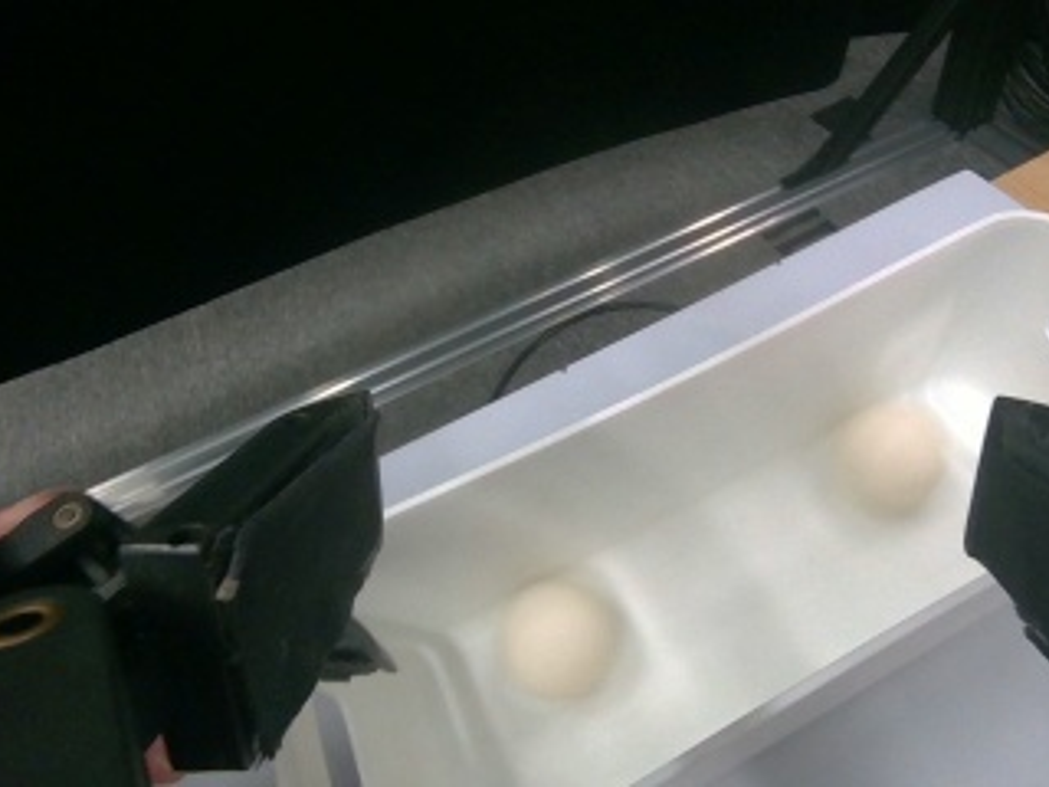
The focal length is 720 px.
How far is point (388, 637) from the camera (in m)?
0.243
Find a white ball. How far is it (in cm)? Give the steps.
Location: (562, 621)
Endpoints: (503, 639), (617, 639)
Apparent span = 617 − 503 = 114 px
Real span ≈ 4.4 cm
Depth = focal length × real span / apparent span = 720 × 4.4 / 114 = 27.8 cm
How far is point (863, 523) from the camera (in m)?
0.281
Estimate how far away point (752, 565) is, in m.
0.278
